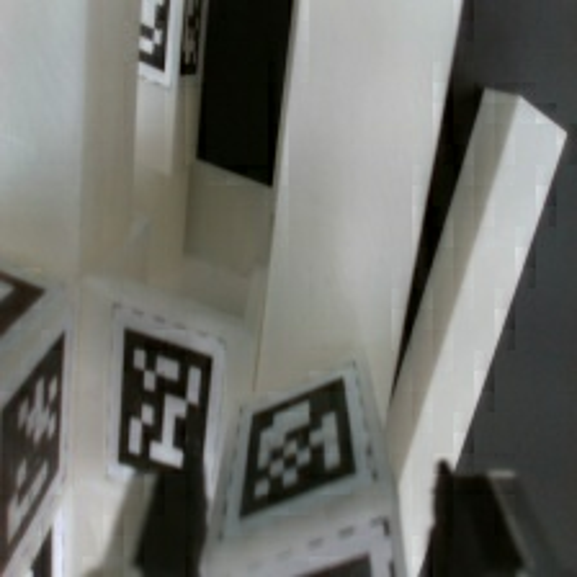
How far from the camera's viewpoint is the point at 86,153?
8.4cm

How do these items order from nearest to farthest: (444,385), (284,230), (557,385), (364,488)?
(364,488) < (284,230) < (444,385) < (557,385)

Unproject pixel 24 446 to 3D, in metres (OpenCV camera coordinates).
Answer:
(-0.048, 0.016, 0.073)

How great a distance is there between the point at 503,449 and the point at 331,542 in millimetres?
174

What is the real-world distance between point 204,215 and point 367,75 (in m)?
0.111

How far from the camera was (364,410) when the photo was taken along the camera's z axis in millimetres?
73

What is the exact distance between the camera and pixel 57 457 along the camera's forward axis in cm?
8.7

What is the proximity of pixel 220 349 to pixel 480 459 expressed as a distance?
0.534 feet

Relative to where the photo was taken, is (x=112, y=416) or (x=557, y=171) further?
(x=557, y=171)

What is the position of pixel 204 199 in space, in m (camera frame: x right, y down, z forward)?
(-0.039, -0.021, 0.178)

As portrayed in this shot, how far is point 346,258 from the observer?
87 millimetres

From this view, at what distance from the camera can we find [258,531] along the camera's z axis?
0.204 feet

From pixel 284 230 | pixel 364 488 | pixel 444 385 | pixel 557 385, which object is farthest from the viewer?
pixel 557 385

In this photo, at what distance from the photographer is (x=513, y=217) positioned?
151 millimetres

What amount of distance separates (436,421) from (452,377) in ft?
0.039

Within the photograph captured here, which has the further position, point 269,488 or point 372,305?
point 372,305

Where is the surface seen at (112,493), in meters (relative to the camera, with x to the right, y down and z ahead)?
(-0.042, 0.027, 0.095)

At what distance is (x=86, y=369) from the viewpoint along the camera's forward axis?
90 mm

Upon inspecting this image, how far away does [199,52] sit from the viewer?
0.166m

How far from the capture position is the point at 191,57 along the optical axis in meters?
0.159

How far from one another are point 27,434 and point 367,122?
0.072m

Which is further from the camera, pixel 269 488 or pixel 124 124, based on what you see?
pixel 124 124
